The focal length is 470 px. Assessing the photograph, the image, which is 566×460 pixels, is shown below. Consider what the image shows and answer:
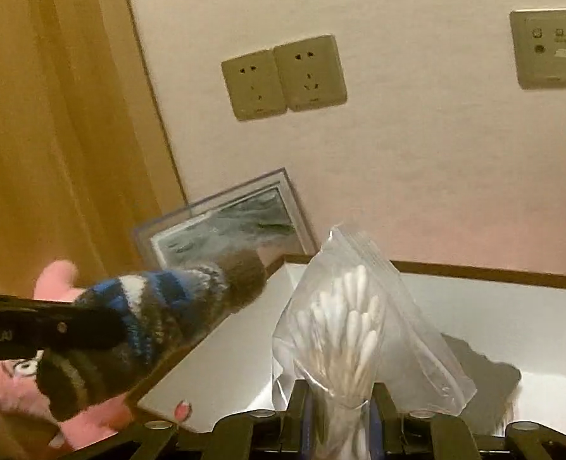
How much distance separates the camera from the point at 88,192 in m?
0.594

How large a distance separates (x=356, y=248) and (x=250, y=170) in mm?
539

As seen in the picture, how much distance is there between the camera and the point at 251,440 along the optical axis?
3.36 inches

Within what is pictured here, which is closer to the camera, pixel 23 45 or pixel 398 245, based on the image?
pixel 23 45

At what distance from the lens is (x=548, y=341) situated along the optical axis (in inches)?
14.51

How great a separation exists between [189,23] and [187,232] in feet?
0.989

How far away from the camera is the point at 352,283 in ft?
0.498

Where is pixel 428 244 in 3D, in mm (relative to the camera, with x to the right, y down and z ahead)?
(193, 18, 607)

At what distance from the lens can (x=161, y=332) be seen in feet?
0.834

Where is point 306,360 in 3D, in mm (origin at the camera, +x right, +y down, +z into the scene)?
(7, 40, 142)

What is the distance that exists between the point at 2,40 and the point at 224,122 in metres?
0.339

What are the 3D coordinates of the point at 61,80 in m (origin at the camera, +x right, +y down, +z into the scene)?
(-0.291, -0.199, 0.549)

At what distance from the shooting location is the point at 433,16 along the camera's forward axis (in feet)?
1.574

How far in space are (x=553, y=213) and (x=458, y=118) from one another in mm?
164

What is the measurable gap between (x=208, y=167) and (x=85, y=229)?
21.8cm

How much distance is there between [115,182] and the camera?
24.96 inches

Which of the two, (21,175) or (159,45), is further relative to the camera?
(159,45)

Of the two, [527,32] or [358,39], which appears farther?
[358,39]

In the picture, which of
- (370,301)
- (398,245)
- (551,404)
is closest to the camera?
(370,301)

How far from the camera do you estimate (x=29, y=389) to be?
1.356 ft

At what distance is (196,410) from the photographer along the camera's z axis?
420 millimetres

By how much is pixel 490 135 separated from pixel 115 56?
51.9 centimetres

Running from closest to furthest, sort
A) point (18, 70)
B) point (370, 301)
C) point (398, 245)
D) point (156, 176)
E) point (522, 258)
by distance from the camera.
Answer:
point (370, 301) < point (18, 70) < point (522, 258) < point (398, 245) < point (156, 176)
